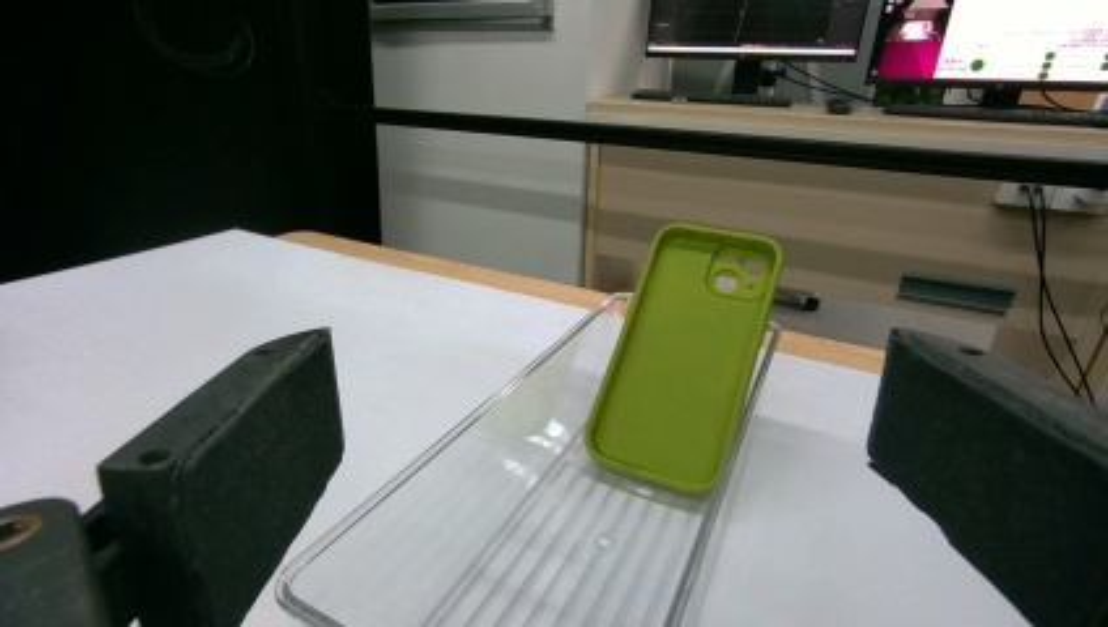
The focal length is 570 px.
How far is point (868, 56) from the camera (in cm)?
167.7
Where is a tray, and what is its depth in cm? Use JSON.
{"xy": [510, 536], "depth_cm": 25.9}
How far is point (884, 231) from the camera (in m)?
1.30
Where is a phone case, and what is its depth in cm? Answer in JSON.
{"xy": [667, 411], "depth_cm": 30.7}
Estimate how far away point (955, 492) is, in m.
0.08
